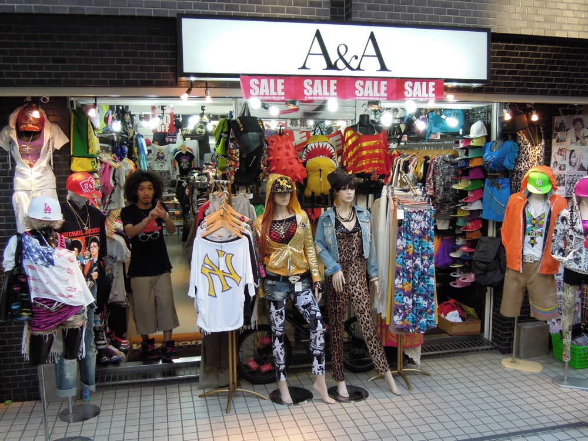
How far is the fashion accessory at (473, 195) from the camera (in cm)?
585.4
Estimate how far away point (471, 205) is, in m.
5.881
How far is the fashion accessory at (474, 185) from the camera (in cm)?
591.3
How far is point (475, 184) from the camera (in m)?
5.853
